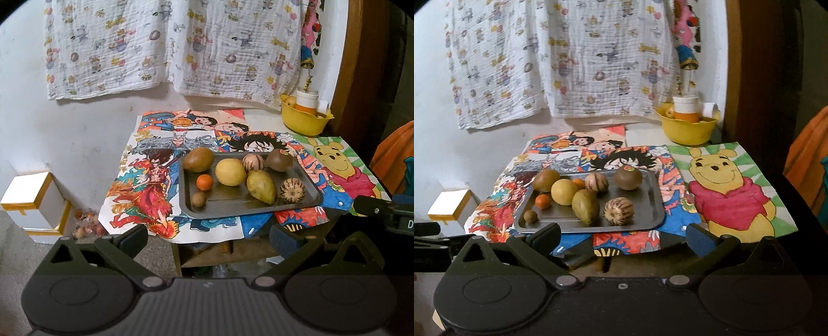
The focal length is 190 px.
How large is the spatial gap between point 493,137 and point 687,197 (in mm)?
844

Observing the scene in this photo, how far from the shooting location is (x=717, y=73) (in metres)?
0.59

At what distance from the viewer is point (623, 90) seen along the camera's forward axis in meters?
0.62

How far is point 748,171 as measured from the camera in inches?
17.63

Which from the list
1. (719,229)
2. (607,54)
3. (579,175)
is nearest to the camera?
(719,229)

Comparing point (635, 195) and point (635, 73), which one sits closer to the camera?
point (635, 195)

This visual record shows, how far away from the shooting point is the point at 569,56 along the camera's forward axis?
537 mm

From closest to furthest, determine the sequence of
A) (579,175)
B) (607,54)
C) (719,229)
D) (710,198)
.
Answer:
(719,229)
(710,198)
(579,175)
(607,54)

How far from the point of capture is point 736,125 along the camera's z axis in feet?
1.83

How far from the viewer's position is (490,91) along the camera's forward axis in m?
0.59

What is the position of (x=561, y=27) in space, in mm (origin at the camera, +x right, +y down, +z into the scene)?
(-206, -503, 473)

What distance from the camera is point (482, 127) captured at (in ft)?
2.23

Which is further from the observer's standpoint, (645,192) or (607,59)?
(607,59)

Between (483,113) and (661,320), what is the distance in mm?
918

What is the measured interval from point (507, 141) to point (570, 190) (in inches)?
22.68

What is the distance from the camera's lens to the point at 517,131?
0.72 metres

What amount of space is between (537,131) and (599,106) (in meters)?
0.28

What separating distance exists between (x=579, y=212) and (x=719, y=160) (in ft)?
1.35

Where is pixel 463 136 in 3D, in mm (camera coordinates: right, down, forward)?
(-808, -208, 715)

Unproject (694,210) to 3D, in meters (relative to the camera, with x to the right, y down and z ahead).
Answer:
(0.125, 0.058, 0.326)

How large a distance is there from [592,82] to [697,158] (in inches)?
16.73

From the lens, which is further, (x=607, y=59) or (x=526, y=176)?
(x=607, y=59)

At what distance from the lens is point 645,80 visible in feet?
1.95
